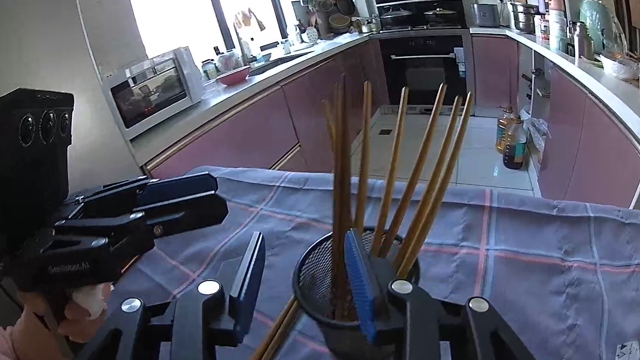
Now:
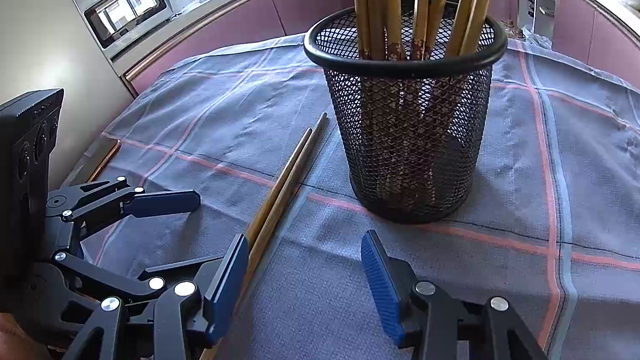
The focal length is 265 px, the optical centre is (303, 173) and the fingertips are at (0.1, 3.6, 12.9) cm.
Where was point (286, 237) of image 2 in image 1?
out of view
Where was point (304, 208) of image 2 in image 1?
[292, 345]
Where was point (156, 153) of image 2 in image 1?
[181, 274]
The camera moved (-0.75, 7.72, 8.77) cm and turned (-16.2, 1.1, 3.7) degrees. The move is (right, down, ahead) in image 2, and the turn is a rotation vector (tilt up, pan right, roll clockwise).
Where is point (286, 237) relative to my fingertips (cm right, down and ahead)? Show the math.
Same point in image 1: out of view, so can't triangulate
Depth ≈ 15.2 cm
Right of the camera = (x - centre x) * depth / focal length = (286 - 303) * 15.2 / 265 = -1.0 cm
Down from the camera = (y - centre y) * depth / focal length = (237 - 173) * 15.2 / 265 = 3.7 cm
Offset = (right, down, depth) - fingertips = (-1.0, 3.7, 15.2) - (0.1, 3.6, 12.9) = (-1.1, 0.1, 2.3) cm
If I closed now, would that point be between the fingertips? no
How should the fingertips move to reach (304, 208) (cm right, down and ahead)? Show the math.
Same point in image 1: (292, 345)
Lens distortion: too large to triangulate
Depth ≈ 16.2 cm
Right of the camera = (x - centre x) * depth / focal length = (304 - 303) * 16.2 / 265 = 0.1 cm
Down from the camera = (y - centre y) * depth / focal length = (208 - 173) * 16.2 / 265 = 2.1 cm
Offset = (right, down, depth) - fingertips = (0.1, 2.1, 16.2) - (0.1, 3.6, 12.9) = (0.0, -1.5, 3.3) cm
If I closed now, would that point be between the fingertips? no
